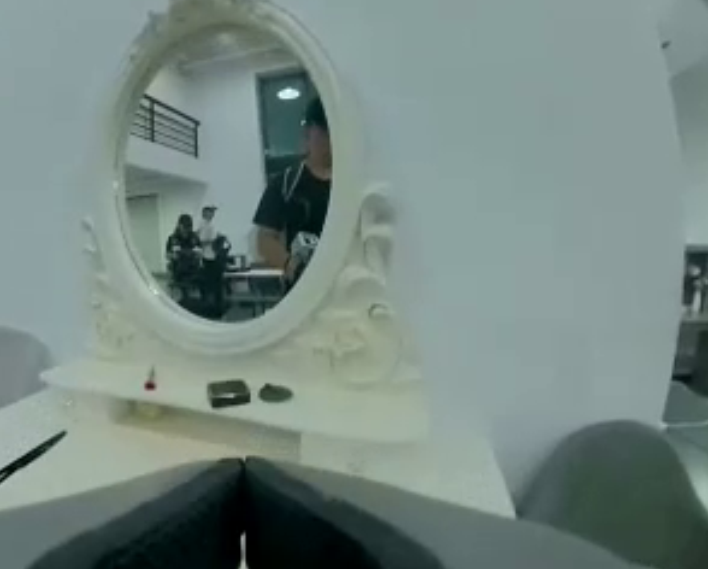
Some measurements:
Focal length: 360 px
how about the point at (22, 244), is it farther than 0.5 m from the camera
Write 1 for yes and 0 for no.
1
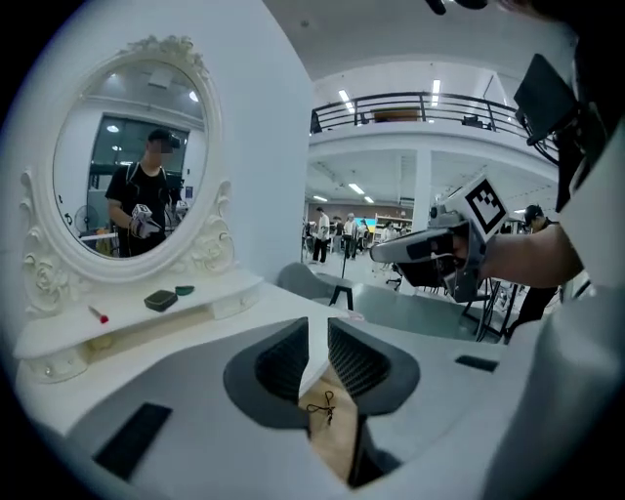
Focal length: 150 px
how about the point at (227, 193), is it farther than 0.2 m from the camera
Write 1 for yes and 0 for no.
1
